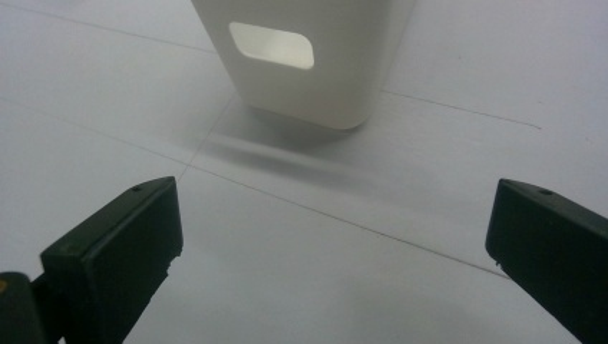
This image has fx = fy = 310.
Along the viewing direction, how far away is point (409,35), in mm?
227 millimeters
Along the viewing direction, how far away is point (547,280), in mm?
74 millimeters
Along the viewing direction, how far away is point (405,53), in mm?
219 millimeters
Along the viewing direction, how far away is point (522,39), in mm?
215 millimeters
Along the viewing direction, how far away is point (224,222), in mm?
175 millimeters
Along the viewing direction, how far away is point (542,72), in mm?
199 millimeters
